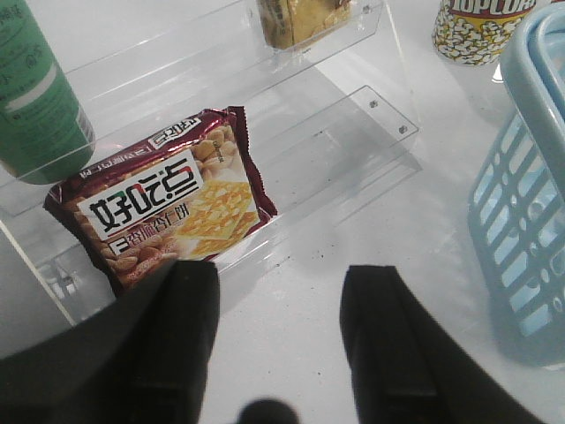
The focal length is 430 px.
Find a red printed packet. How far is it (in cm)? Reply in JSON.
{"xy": [181, 194], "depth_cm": 31.2}
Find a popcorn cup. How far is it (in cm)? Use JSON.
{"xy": [473, 30], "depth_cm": 48.4}
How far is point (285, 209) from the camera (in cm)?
41.8
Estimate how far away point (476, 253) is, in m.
0.393
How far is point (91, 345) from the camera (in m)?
0.075
